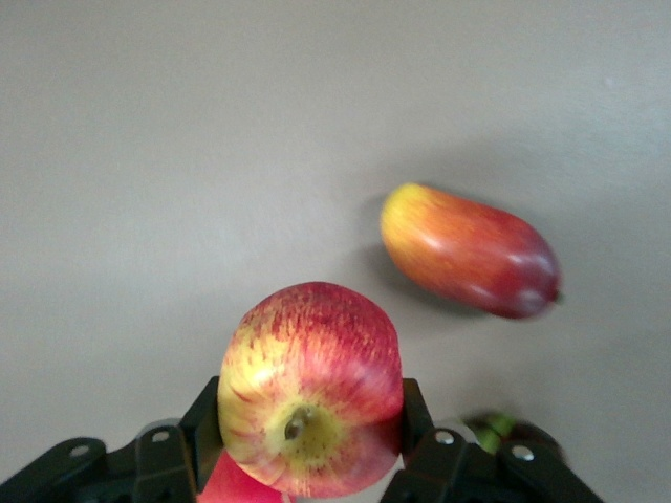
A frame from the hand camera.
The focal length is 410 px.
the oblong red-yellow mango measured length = 11.6 cm
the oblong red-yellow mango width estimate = 6.0 cm
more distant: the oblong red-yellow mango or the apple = the oblong red-yellow mango
